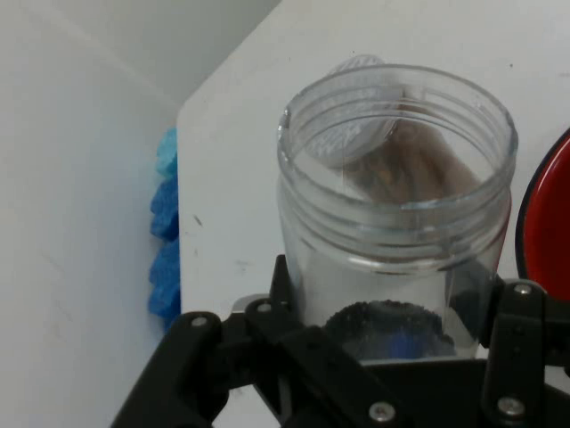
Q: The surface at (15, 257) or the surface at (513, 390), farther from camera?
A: The surface at (15, 257)
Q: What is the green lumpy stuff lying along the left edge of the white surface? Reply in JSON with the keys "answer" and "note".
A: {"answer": "lumpy objects, exact kind unclear", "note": "They are blue, not green."}
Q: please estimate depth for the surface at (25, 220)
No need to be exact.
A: Roughly 67 cm
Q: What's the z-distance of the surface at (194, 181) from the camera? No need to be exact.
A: Roughly 67 cm
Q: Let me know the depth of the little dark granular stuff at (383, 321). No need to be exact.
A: Roughly 16 cm
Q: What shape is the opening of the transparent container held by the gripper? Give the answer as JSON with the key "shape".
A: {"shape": "round"}
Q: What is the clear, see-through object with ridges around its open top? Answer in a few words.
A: A clear, open jar
